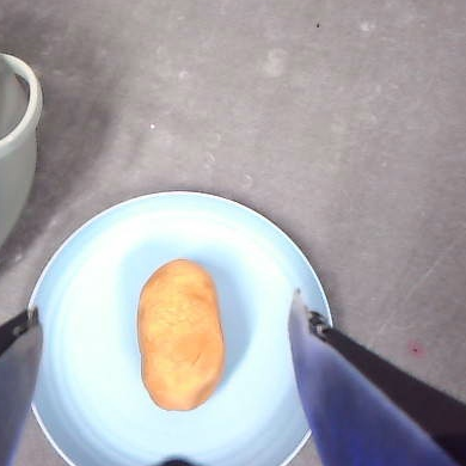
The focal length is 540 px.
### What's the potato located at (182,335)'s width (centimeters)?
4.9 centimeters

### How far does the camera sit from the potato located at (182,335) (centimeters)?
31.0 centimeters

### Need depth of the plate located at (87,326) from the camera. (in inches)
14.5 inches

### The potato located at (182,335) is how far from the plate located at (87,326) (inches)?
3.4 inches

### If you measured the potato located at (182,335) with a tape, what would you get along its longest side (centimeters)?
8.9 centimeters

